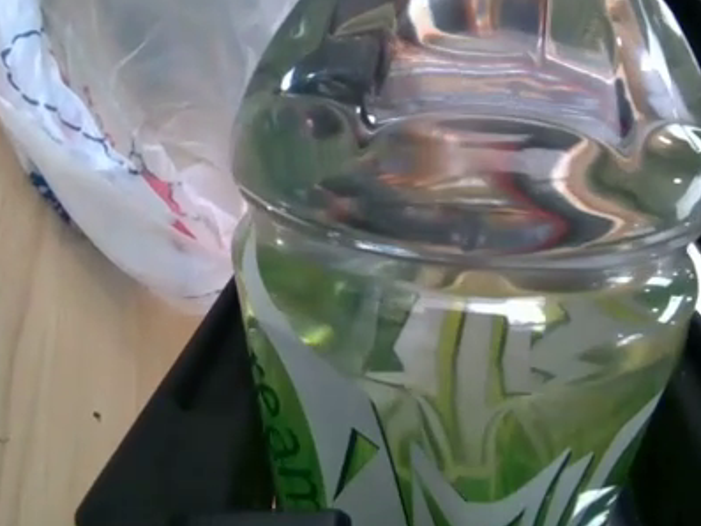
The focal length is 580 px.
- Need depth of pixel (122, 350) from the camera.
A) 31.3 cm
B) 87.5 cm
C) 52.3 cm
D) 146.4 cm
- A
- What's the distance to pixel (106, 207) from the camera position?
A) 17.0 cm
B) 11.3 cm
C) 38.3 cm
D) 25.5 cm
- D
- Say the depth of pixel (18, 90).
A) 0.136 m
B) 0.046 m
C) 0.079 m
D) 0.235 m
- D
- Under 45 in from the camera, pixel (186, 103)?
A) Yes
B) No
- A
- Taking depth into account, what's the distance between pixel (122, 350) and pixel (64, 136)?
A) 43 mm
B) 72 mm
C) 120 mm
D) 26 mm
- C
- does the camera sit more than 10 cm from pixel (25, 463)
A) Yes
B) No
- A
